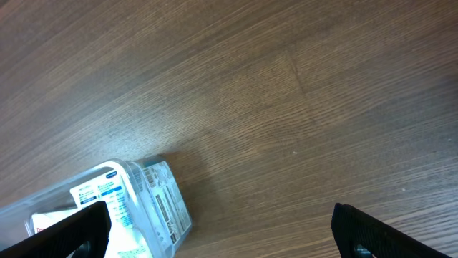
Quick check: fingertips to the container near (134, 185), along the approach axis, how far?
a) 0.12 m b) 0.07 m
a

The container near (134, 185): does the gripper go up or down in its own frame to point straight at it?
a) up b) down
b

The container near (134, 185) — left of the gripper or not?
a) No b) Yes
b

